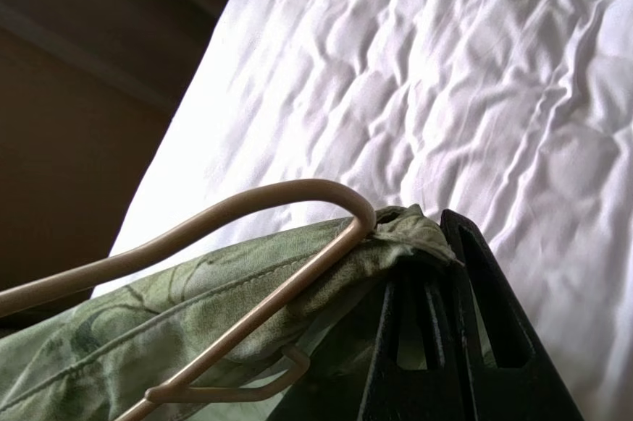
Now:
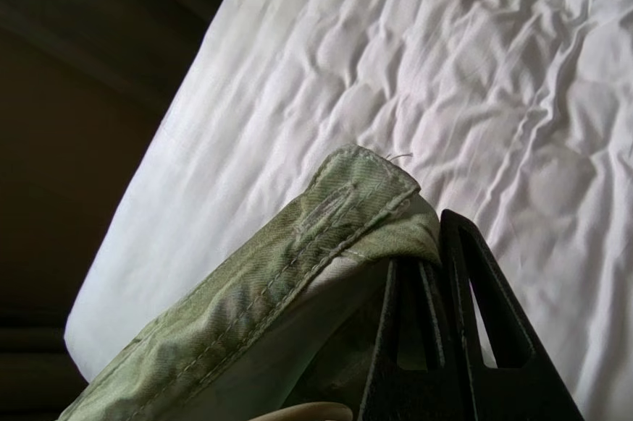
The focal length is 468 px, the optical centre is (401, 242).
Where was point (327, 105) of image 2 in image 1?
[337, 94]
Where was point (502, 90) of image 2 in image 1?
[518, 70]
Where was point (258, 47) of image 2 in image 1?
[267, 39]
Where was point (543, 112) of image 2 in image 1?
[562, 90]
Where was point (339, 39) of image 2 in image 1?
[348, 26]
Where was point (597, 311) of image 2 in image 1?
[624, 297]
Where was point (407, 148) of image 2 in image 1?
[420, 134]
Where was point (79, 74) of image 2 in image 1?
[93, 78]
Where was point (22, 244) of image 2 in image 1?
[40, 247]
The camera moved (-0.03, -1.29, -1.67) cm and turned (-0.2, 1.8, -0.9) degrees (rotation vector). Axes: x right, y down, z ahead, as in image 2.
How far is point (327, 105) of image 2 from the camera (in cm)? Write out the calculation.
Same point in image 1: (337, 94)
Lens distortion: small
Corrected for the turn = (337, 94) rotated by (0.2, -1.8, 0.9) degrees = (324, 90)
Parallax in y = 90 - 105 = -15 px
Pixels from centre = 90 - 242 = -152 px
Depth = (focal length × move down - pixels from centre × move ahead) / parallax = (468 × (-1.29) - (-152) × (-1.67)) / (-15) = (-603.72 - 253.84) / (-15) = -857.56 / (-15) = 57.2 cm
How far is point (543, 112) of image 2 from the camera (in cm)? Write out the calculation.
Same point in image 1: (562, 90)
Lens distortion: small
Corrected for the turn = (562, 90) rotated by (0.2, -1.8, 0.9) degrees = (548, 92)
Parallax in y = 92 - 112 = -20 px
Pixels from centre = 92 - 242 = -150 px
Depth = (focal length × move down - pixels from centre × move ahead) / parallax = (468 × (-1.29) - (-150) × (-1.67)) / (-20) = (-603.72 - 250.5) / (-20) = -854.22 / (-20) = 42.7 cm
